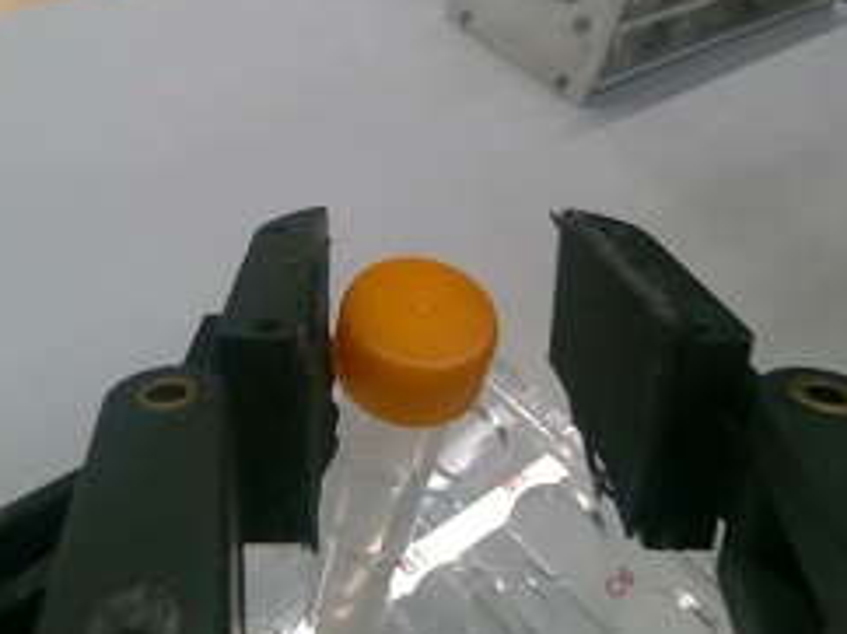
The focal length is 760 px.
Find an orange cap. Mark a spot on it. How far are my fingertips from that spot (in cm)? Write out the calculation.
Where the fingertips would meet: at (433, 276), depth ≈ 11.2 cm
Orange cap: at (414, 324), depth ≈ 9.7 cm
Forward = object depth - fingertip depth = 9.7 - 11.2 = -1.5 cm
Right of the fingertips ≈ -0.4 cm
Down from the fingertips ≈ 0.6 cm
Total distance = √(forward² + right² + down²) = √((-1.5)² + (-0.4)² + 0.6²) = 1.7 cm
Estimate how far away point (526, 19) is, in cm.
37.2
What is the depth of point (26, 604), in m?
0.064
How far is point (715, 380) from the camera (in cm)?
7.5
